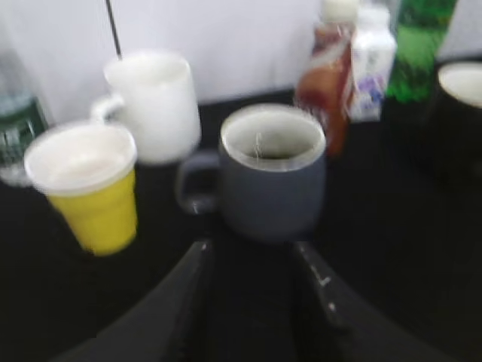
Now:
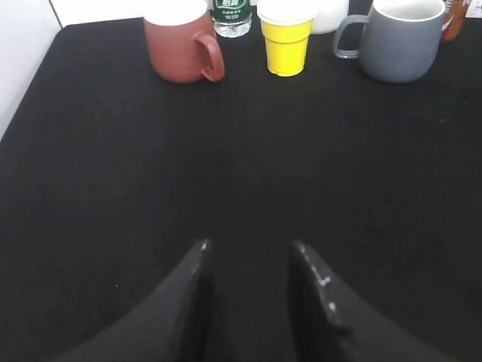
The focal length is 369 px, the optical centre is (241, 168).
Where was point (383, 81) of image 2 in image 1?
[260, 245]
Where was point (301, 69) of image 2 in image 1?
[133, 237]
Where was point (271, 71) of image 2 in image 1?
[82, 248]
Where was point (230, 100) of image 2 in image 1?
out of view
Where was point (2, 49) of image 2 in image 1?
out of view
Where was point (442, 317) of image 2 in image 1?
out of view
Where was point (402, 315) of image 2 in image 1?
out of view
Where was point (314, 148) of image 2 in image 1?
out of view
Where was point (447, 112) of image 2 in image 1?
[362, 297]
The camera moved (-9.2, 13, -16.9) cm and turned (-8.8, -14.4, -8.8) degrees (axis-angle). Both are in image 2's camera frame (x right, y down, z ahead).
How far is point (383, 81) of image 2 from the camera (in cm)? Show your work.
Match in image 1: (260, 245)
Lens distortion: small
Without the rotation = (260, 245) rotated by (8.8, 14.4, 8.8) degrees = (346, 198)
Shift in y = 198 - 81 = 117 px
Pixels from centre = 198 - 168 = 30 px
Depth = (focal length × move down - pixels from centre × move ahead) / shift = (369 × 13 - 30 × (-16.9)) / 117 = (4797 - (-507)) / 117 = 5304 / 117 = 45.3 cm
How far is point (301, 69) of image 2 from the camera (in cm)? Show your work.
Match in image 1: (133, 237)
Lens distortion: small
Without the rotation = (133, 237) rotated by (8.8, 14.4, 8.8) degrees = (225, 168)
Shift in y = 168 - 69 = 99 px
Pixels from centre = 168 - 168 = 0 px
Depth = (focal length × move down - pixels from centre × move ahead) / shift = (369 × 13 - 0 × (-16.9)) / 99 = (4797 - 0) / 99 = 4797 / 99 = 48.5 cm
